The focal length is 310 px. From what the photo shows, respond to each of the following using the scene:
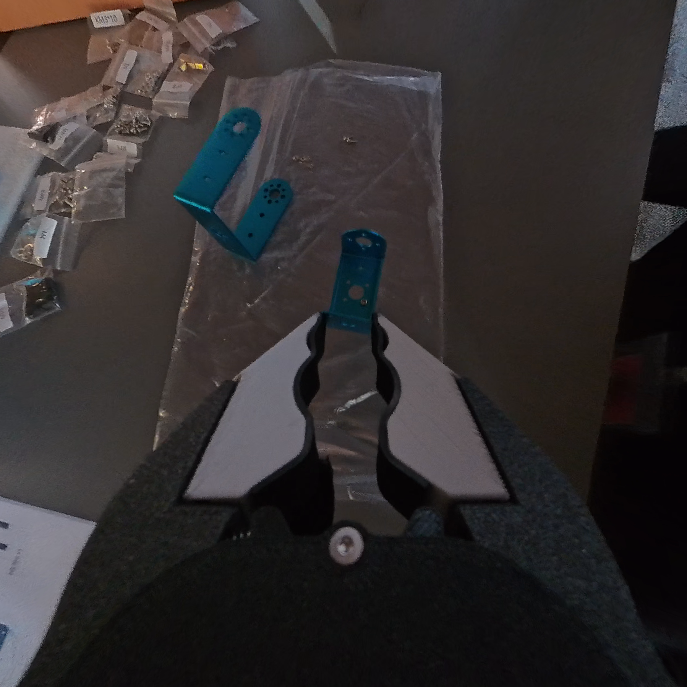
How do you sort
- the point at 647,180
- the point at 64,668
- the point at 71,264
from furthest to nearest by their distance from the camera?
the point at 647,180 > the point at 71,264 > the point at 64,668

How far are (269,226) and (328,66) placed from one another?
14.4cm

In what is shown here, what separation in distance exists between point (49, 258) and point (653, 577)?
419 mm

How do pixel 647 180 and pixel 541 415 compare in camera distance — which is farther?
pixel 647 180

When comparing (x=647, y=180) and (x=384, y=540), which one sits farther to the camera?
(x=647, y=180)

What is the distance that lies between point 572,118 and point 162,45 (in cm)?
33.8

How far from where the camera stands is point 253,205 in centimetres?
22.5

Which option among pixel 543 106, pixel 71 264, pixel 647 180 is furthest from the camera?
pixel 647 180

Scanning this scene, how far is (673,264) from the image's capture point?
181 mm

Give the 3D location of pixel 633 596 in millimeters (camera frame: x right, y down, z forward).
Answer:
(137, 120, 140)

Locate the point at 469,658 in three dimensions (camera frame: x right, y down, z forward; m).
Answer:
(0.017, 0.041, 0.039)

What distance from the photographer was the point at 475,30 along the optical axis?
23.4 centimetres

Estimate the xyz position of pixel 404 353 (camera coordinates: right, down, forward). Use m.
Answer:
(0.021, 0.004, 0.106)

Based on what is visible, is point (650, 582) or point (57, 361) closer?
point (650, 582)

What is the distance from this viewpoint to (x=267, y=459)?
7.0 centimetres

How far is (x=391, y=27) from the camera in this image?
24.8 cm

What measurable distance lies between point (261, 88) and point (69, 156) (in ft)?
0.55

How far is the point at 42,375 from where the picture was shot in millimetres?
220

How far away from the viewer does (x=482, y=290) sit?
186 mm

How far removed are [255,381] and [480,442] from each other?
64mm

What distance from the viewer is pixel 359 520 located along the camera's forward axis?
0.544 feet

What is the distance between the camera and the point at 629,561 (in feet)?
0.47

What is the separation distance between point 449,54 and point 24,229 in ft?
1.17
